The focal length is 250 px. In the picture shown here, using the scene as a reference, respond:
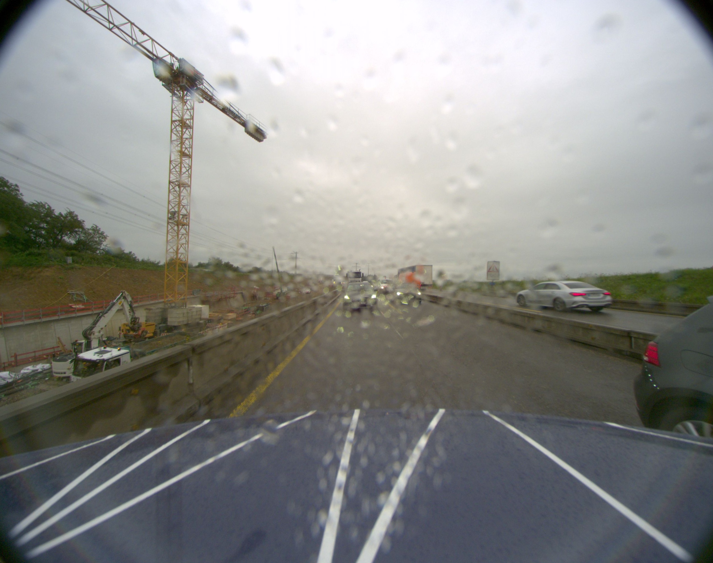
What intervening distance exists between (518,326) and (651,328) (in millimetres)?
6729

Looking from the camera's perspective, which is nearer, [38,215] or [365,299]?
[365,299]

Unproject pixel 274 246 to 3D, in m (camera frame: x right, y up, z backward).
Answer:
(-24.61, 11.20, -74.20)

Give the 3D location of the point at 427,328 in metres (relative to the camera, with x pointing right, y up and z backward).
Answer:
(2.39, -1.54, -8.65)

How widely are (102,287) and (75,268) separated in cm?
505

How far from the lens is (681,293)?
15295 millimetres

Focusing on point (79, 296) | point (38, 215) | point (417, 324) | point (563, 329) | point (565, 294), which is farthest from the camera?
point (38, 215)

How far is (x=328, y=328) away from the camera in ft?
29.7

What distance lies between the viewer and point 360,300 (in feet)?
41.8

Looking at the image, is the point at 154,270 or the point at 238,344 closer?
the point at 238,344

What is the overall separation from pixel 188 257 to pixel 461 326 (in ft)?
115

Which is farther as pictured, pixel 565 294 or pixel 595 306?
pixel 565 294

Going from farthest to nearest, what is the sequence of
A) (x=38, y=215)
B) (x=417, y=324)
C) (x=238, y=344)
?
(x=38, y=215) → (x=417, y=324) → (x=238, y=344)

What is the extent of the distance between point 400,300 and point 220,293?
5173cm

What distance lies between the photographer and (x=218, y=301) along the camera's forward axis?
196 ft

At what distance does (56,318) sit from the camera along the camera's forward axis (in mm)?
27694

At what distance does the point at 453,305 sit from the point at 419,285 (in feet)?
48.0

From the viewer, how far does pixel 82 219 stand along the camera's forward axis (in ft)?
170

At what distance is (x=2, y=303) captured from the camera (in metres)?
27.2

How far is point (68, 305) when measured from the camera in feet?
104

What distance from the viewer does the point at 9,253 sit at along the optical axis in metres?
40.5

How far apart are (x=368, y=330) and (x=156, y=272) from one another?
63273mm

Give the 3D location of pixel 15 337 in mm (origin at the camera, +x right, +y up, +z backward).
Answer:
(-33713, -5208, -24654)
